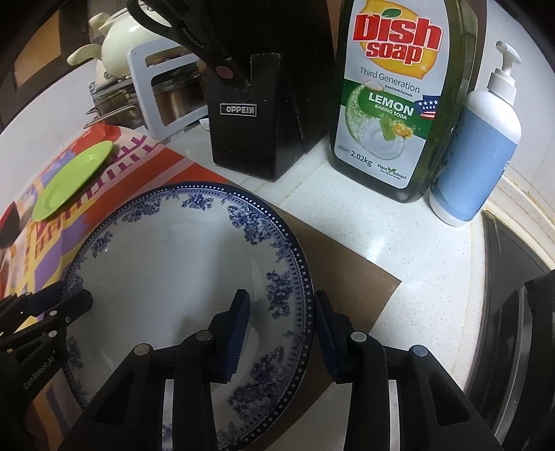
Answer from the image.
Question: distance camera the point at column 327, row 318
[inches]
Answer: Looks like 3.6 in.

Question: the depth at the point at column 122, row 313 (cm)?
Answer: I'd estimate 11.8 cm.

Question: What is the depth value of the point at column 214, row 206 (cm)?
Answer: It's about 16.5 cm away.

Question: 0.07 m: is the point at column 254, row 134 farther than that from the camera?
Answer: Yes.

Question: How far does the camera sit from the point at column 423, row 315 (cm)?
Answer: Looks like 12.1 cm.

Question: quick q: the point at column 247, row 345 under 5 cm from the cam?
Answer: No.

